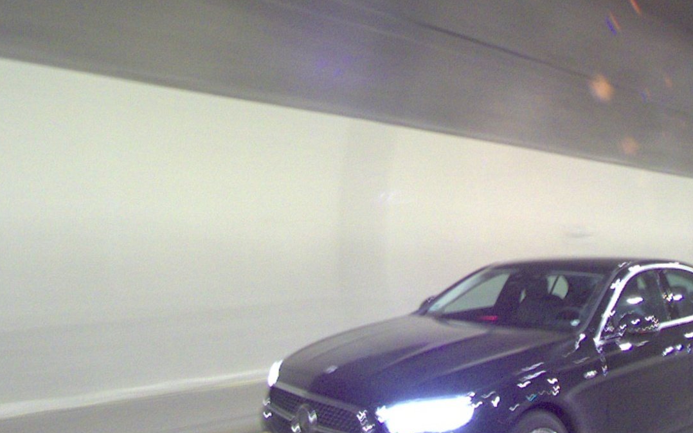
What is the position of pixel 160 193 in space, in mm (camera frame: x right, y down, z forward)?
(-1916, -215, 6749)

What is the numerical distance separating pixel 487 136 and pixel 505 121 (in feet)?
1.24

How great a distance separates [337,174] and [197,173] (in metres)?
1.83

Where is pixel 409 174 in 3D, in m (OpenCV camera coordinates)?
(0.86, -0.55, 8.72)

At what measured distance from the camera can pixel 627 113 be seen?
36.8ft

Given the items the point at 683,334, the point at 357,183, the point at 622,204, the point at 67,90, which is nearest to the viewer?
the point at 683,334

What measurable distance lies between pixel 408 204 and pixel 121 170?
383 centimetres

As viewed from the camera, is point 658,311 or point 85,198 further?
point 85,198

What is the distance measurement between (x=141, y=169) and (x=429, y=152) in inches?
156

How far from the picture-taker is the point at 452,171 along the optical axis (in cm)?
918

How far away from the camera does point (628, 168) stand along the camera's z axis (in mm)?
11851

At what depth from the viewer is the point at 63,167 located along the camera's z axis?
6178mm

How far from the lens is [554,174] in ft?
34.7

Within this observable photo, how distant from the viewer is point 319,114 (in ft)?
25.3

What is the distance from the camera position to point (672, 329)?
416 cm

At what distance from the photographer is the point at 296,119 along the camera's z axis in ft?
24.7

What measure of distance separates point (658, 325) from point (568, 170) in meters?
7.41

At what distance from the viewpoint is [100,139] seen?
6335 millimetres

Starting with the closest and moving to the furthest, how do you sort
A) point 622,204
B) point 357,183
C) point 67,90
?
1. point 67,90
2. point 357,183
3. point 622,204

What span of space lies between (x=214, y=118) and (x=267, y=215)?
124 centimetres

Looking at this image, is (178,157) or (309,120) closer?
(178,157)

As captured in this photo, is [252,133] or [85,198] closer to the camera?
[85,198]

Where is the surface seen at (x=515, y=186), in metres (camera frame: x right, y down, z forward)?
(2.70, -0.45, 10.10)
